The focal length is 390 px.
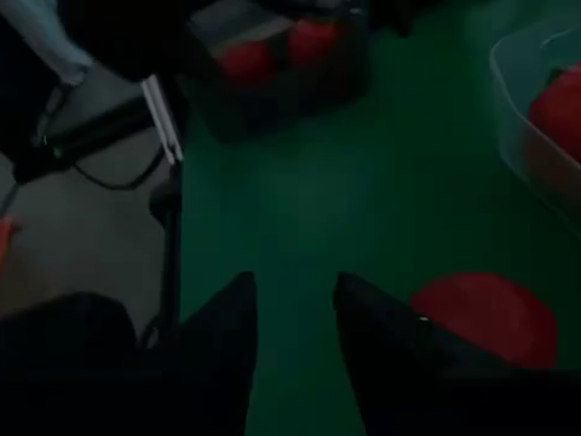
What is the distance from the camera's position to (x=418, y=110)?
368mm

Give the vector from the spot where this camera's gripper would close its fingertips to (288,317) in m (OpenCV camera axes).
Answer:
(-0.004, 0.049, 0.159)

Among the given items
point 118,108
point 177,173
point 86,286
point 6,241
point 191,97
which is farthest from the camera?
point 6,241

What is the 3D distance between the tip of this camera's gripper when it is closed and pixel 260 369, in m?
0.161

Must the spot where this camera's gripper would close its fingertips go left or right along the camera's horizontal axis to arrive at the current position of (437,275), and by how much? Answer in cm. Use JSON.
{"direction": "right", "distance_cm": 9.0}

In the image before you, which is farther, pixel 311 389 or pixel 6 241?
pixel 6 241

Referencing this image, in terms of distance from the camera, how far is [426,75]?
0.401m

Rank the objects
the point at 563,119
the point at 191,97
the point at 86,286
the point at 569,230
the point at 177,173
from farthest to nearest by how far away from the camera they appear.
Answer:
the point at 86,286 > the point at 177,173 > the point at 191,97 > the point at 569,230 > the point at 563,119

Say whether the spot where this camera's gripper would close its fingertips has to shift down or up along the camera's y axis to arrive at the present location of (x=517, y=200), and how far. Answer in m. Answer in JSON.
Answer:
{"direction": "up", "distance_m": 0.031}

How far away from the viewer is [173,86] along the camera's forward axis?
1.522 feet

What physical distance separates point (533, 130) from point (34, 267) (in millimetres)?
1976

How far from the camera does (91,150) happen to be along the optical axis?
0.544 meters

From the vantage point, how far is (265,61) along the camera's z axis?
406mm

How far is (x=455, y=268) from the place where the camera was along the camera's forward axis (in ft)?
0.837

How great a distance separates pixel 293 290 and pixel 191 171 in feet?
0.668

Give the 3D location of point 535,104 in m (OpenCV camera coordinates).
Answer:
(0.142, -0.066, 0.238)

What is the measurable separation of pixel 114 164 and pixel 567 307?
2.020 metres

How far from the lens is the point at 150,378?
3.4 centimetres

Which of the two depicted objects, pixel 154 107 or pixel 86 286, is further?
pixel 86 286

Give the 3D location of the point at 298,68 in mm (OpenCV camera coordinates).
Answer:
(7, -145, 382)

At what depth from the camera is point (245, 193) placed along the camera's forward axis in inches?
14.52

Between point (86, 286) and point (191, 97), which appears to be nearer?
point (191, 97)

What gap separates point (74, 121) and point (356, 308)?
594mm

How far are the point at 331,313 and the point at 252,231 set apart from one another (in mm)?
106

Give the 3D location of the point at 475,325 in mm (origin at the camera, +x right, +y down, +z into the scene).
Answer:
(80, 47, 175)

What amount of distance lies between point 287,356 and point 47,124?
527mm

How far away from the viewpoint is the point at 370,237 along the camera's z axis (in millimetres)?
291
